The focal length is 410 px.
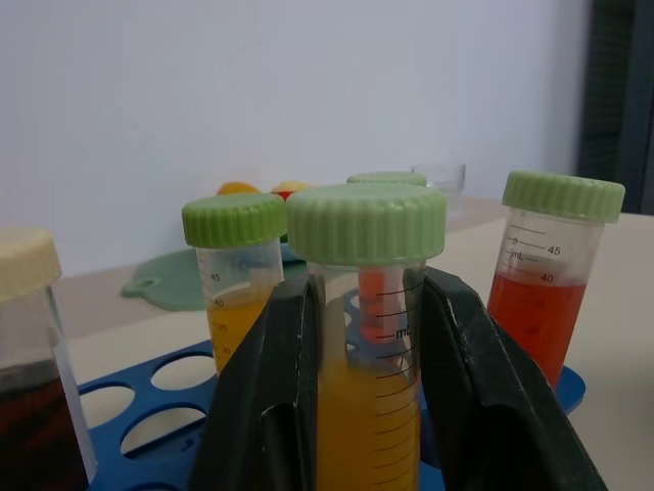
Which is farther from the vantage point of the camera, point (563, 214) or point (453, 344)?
point (563, 214)

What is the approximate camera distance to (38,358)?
0.349ft

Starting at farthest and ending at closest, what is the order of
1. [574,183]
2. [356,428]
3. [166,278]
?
[166,278] > [574,183] > [356,428]

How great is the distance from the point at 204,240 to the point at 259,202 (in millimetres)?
22

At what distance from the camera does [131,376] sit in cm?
17.5

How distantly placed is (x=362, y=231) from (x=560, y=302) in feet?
0.307

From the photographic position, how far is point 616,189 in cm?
11.9

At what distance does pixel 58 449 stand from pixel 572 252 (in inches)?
6.46

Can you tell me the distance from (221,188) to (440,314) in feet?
1.590

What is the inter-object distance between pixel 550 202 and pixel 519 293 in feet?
0.106

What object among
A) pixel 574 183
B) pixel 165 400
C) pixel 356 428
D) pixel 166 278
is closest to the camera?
pixel 356 428

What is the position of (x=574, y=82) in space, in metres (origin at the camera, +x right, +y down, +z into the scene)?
(0.662, -0.440, 1.067)

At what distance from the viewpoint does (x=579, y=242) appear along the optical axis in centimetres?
12.6

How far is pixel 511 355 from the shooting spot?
2.54 inches

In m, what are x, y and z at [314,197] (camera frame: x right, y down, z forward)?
(-0.003, -0.010, 0.080)

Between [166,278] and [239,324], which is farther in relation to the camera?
[166,278]

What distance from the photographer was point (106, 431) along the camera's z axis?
142 mm

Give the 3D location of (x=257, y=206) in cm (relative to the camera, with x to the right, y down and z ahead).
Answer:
(-2.3, -1.3, 13.1)

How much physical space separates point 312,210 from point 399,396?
1.79 inches

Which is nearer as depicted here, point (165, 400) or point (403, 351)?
point (403, 351)

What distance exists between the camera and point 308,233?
80mm

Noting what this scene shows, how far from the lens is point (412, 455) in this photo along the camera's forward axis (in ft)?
0.322

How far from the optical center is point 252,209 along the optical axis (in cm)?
13.0
